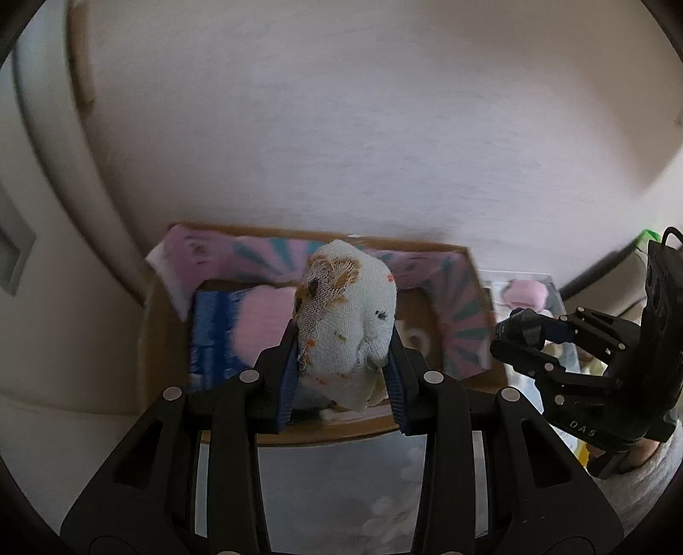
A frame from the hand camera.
Could you figure out which of the surface at (425, 405) and the surface at (322, 270) is farther away?
The surface at (322, 270).

Distance, the surface at (425, 405) to the surface at (322, 270), in mm?
Around 67 mm.

What distance separates the surface at (523, 402) from the surface at (394, 462), in mm?
Around 232 mm.

